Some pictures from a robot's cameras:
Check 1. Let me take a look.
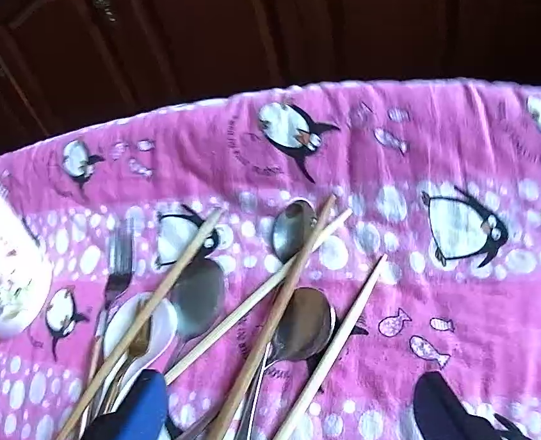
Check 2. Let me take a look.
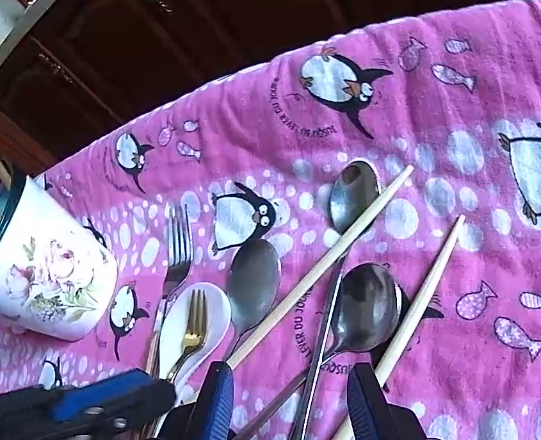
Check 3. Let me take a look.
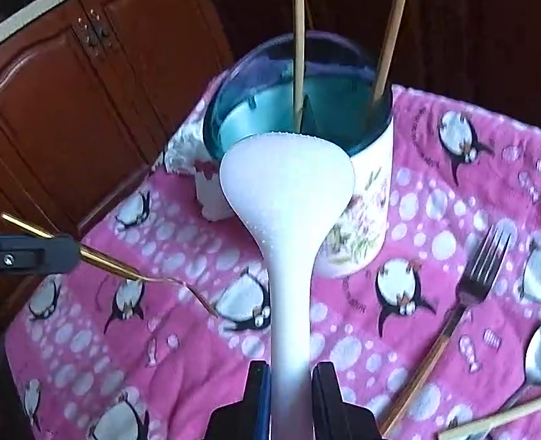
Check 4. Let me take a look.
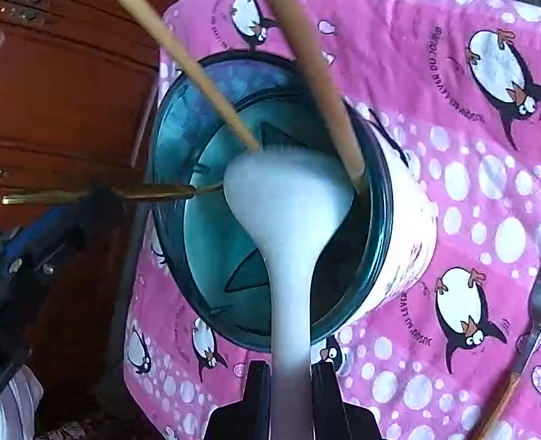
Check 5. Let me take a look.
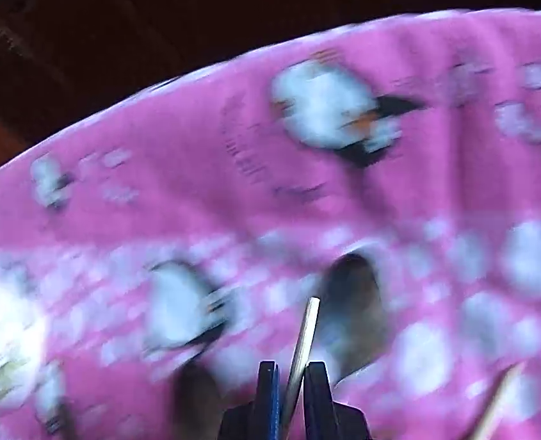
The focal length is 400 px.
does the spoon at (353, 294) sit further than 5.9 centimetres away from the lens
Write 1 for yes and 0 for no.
1
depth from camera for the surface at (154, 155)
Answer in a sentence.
In camera coordinates, the surface at (154, 155) has a depth of 18.2 centimetres.
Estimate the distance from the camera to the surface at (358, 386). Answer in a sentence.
The surface at (358, 386) sits 12.4 centimetres from the camera.
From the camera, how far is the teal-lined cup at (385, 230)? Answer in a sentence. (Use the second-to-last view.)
Looking through the camera, the teal-lined cup at (385, 230) is about 13.4 centimetres away.
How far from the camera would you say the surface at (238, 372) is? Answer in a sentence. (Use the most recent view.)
The surface at (238, 372) sits 14.9 centimetres from the camera.
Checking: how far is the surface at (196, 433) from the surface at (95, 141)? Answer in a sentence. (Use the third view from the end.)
The actual distance between the surface at (196, 433) and the surface at (95, 141) is close to 107.5 centimetres.
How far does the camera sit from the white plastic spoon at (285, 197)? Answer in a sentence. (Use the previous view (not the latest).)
The estimated depth of the white plastic spoon at (285, 197) from the camera is 15.1 centimetres.
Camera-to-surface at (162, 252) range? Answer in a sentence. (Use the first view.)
The camera is separated from the surface at (162, 252) by 28.3 centimetres.
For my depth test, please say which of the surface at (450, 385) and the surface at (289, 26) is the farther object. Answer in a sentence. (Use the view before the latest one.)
Out of the surface at (450, 385) and the surface at (289, 26), the one further from the camera is the surface at (450, 385).
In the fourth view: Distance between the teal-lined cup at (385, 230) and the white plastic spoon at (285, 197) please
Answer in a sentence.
The estimated distance from the white plastic spoon at (285, 197) to the teal-lined cup at (385, 230) is 4.0 centimetres.
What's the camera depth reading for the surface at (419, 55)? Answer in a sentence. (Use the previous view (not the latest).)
The depth of the surface at (419, 55) is 20.0 centimetres.
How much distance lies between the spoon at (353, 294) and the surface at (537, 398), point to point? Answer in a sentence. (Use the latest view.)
Going straight from the spoon at (353, 294) to the surface at (537, 398) covers 7.5 centimetres.
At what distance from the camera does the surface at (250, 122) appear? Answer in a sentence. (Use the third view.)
In camera coordinates, the surface at (250, 122) has a depth of 28.4 centimetres.
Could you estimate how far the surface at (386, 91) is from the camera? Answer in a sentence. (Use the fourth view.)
The surface at (386, 91) sits 23.0 centimetres from the camera.
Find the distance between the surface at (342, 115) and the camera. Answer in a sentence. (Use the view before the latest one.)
From the lens, the surface at (342, 115) is about 9.8 centimetres away.
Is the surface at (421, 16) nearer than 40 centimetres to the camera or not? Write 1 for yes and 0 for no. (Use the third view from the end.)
0
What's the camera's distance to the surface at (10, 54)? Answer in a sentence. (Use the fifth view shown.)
From the lens, the surface at (10, 54) is about 84.8 centimetres away.
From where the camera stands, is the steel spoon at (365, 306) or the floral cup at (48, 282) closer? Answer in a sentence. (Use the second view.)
Of the steel spoon at (365, 306) and the floral cup at (48, 282), the camera is closer to the steel spoon.
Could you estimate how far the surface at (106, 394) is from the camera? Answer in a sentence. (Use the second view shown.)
Seen from the camera, the surface at (106, 394) lies at a depth of 18.7 centimetres.
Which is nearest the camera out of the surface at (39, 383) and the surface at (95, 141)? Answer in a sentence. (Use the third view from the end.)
Looking at the surface at (39, 383) and the surface at (95, 141), what sits nearer the lens is the surface at (39, 383).
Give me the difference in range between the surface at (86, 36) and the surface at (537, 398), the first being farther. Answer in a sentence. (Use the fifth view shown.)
The front-to-back separation from the surface at (537, 398) back to the surface at (86, 36) is 72.0 centimetres.
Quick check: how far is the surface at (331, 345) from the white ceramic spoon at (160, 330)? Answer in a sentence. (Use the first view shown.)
Between the surface at (331, 345) and the white ceramic spoon at (160, 330), the distance is 11.1 centimetres.
